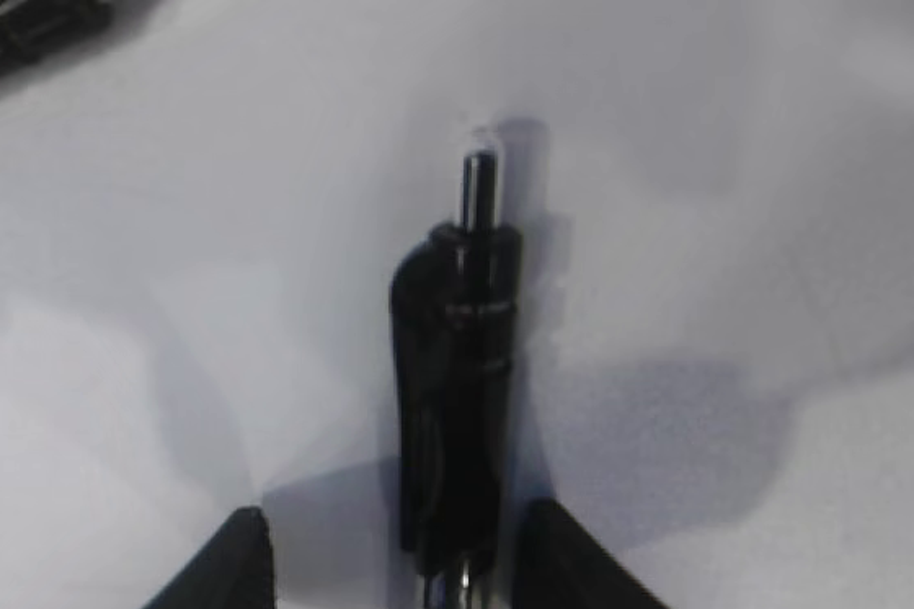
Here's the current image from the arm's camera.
Q: in the gripper's frame, how should the end effector translate to align with the pen located at x=452, y=293? Roughly is fine. Spell it out. -> Right one centimetre; up four centimetres.
